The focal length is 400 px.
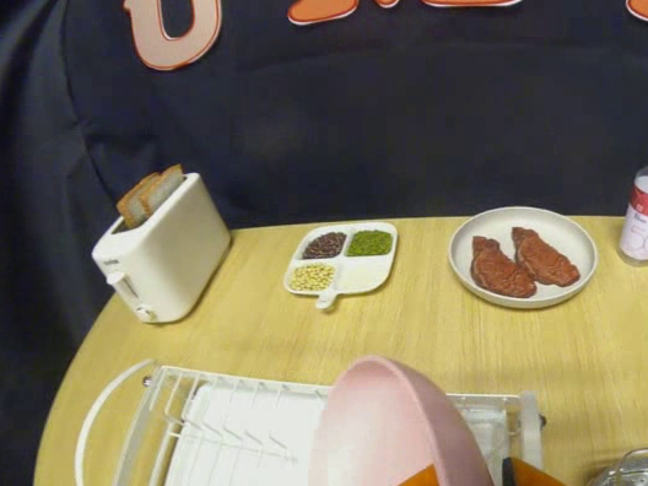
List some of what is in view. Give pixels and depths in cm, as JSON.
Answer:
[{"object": "dark cloth wall", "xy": [465, 112], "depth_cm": 53.3}, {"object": "light wooden table", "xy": [637, 356], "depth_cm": 29.5}]

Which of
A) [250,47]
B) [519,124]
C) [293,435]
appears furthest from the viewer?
[250,47]

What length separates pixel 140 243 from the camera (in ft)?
1.588

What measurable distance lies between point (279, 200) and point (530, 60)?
512mm

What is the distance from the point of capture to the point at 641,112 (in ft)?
1.364

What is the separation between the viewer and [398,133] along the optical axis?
0.597 metres

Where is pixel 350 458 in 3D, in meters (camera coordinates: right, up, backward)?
(0.006, -0.141, -0.204)

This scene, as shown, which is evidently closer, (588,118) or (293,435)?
(293,435)

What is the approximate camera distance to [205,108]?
692 mm

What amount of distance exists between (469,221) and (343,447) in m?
0.400

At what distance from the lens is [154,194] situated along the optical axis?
541 millimetres

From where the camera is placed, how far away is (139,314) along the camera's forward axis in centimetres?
54.5

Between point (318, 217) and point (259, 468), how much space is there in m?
0.522

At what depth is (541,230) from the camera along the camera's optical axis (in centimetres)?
48.4

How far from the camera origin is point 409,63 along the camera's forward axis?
20.40 inches

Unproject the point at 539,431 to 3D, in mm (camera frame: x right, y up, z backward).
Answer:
(126, -135, -196)

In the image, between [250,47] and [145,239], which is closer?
[145,239]

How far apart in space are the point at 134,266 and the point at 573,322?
540 millimetres
